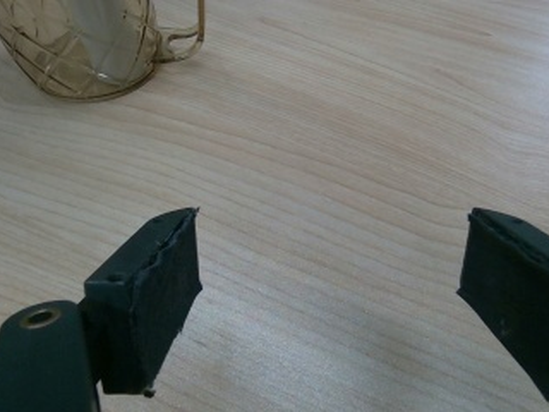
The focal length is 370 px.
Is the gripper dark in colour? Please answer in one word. Yes
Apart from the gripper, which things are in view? A transparent amber mug and a wood-grain surface
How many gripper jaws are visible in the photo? Two
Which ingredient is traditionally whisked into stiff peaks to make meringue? Egg whites
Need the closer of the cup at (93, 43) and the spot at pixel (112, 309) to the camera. The spot at pixel (112, 309)
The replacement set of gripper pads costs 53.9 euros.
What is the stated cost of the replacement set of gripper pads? The replacement set of gripper pads costs 53.9 euros.
